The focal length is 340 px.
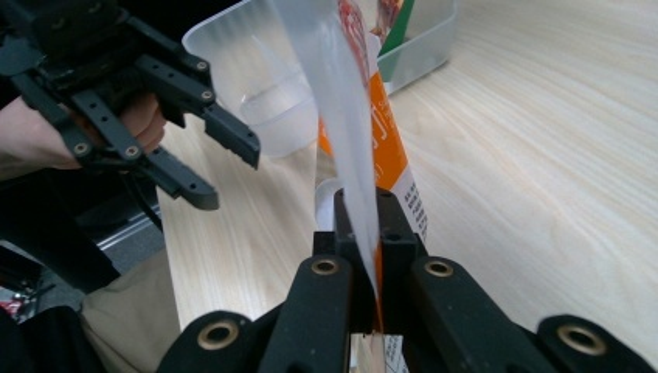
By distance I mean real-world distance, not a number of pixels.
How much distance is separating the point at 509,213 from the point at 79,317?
43.9cm

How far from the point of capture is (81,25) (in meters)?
0.18

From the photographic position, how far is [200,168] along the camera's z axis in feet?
1.13

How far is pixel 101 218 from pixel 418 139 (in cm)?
129.2

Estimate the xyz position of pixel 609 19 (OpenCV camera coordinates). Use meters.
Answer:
(0.268, -0.159, 0.320)

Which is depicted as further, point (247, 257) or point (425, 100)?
point (425, 100)

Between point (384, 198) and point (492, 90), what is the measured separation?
0.844ft

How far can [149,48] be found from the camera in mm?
209

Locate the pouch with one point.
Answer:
(365, 156)

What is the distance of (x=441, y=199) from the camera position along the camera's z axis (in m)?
0.25

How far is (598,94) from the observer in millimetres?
268

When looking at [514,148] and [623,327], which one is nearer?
[623,327]

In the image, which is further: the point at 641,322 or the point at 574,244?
the point at 574,244

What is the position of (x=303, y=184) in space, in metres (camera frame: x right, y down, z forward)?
(-0.022, -0.002, 0.293)

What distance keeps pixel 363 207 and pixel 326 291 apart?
0.072ft

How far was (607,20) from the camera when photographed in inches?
12.55

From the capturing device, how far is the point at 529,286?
7.66 inches

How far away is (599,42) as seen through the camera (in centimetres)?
30.4
